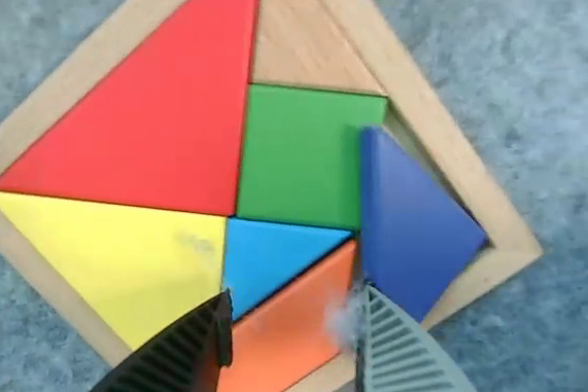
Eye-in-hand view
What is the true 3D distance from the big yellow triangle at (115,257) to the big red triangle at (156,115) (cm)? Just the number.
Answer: 4.2
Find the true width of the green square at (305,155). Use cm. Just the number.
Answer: 3.0
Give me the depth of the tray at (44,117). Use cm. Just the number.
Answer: 12.6
